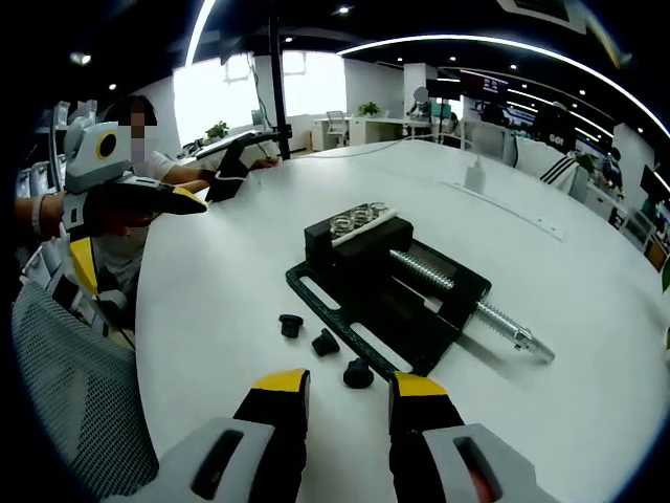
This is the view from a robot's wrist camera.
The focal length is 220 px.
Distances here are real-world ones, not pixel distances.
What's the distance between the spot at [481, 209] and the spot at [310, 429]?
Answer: 15 inches
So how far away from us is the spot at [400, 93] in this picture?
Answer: 178 inches
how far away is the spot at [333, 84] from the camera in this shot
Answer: 146 inches
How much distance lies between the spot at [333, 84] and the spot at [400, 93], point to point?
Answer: 79 inches
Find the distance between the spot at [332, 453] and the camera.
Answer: 4 inches
